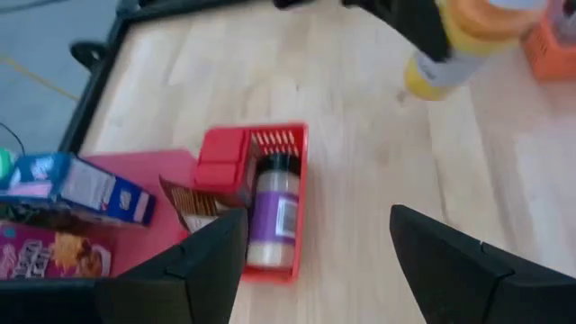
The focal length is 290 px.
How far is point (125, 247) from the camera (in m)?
0.347
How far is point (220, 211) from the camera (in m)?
0.274
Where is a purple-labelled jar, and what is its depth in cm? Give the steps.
Location: (273, 224)
Edge pixels: (269, 267), (279, 153)
Apparent size = sqrt((279 - 269)^2 + (267 - 153)^2) = 114 px
Actual size: about 11.1 cm
Depth = focal length * actual size / apparent size = 290 * 11.1 / 114 = 28.2 cm
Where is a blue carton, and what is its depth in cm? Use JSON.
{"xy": [52, 181], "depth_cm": 25.2}
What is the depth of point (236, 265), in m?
0.091
